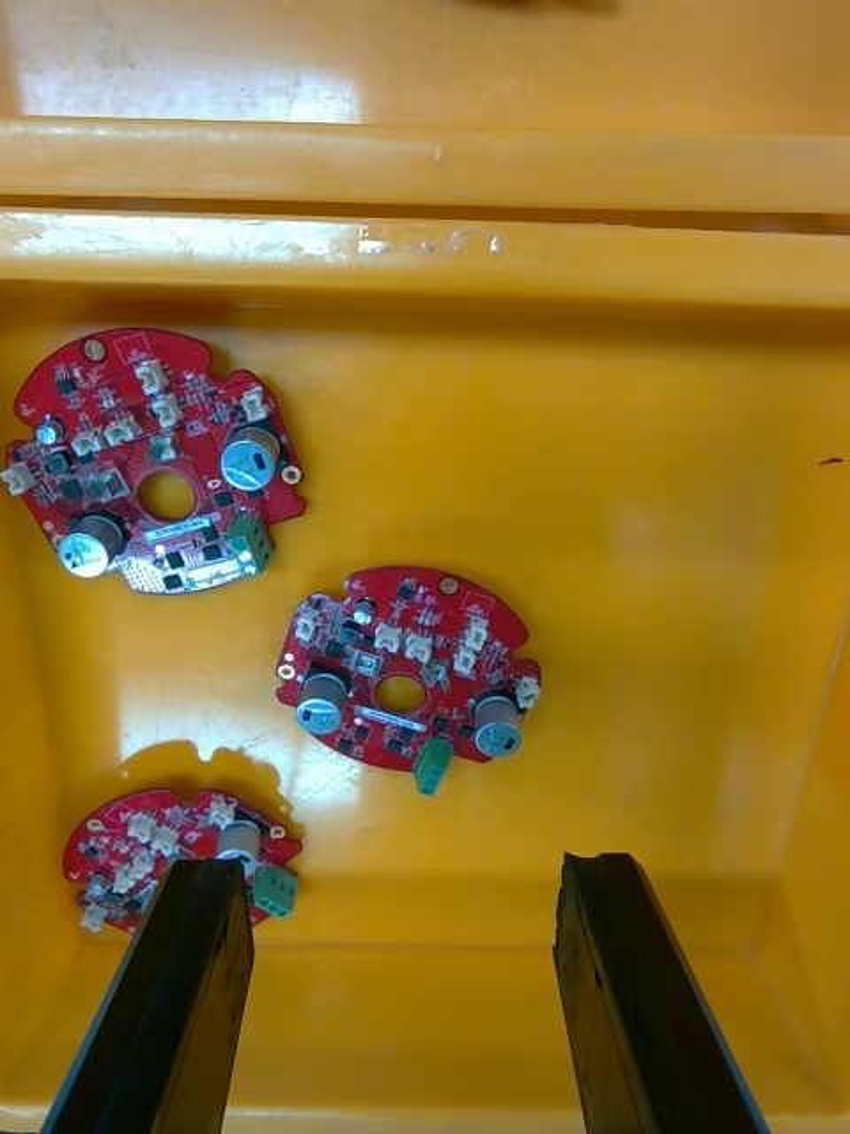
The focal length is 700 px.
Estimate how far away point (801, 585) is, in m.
0.25
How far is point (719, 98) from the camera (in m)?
0.20
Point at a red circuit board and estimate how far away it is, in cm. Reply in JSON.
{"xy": [429, 624], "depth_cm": 23.9}
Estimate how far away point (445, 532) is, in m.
0.24
